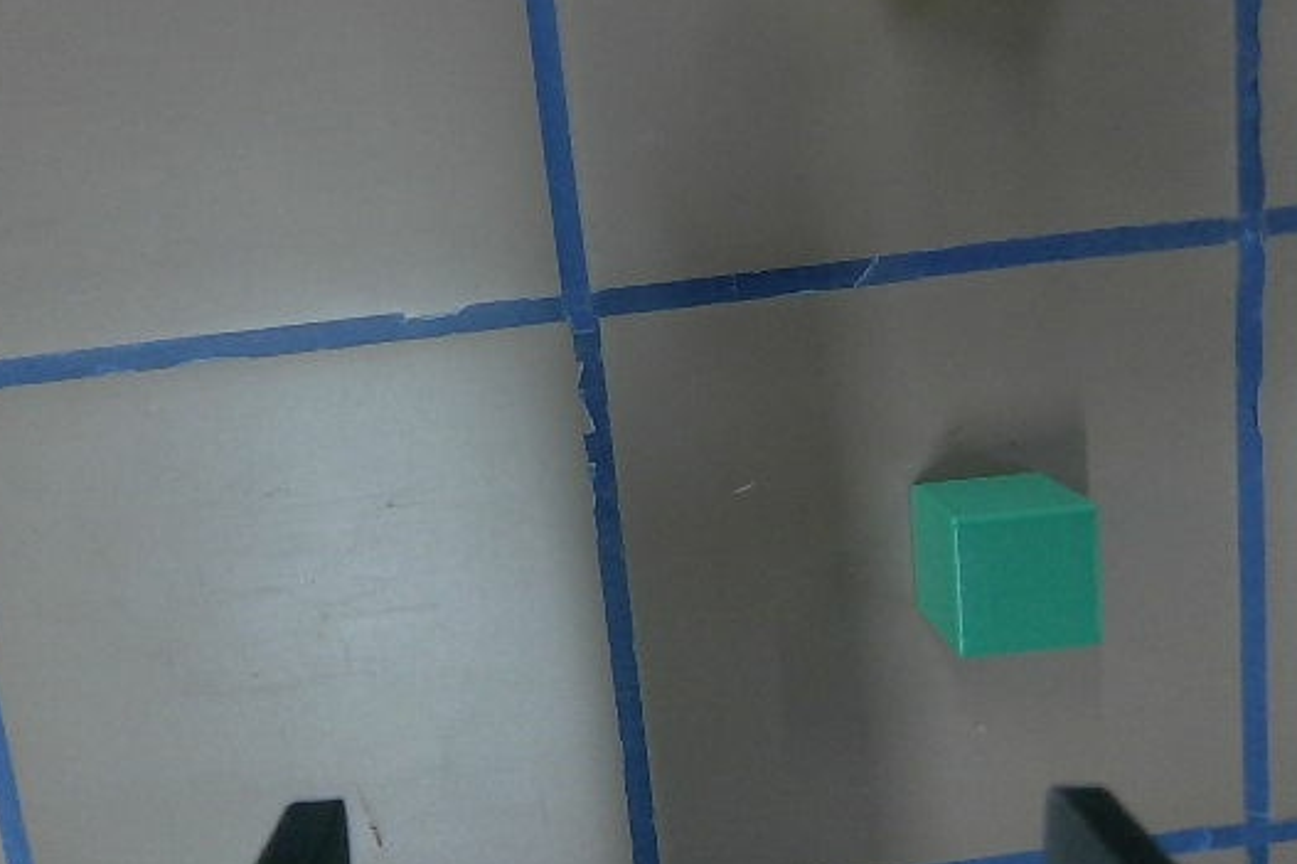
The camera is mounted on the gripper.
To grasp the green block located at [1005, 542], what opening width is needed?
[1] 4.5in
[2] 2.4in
2
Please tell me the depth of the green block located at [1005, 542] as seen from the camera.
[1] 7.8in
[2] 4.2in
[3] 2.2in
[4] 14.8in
4
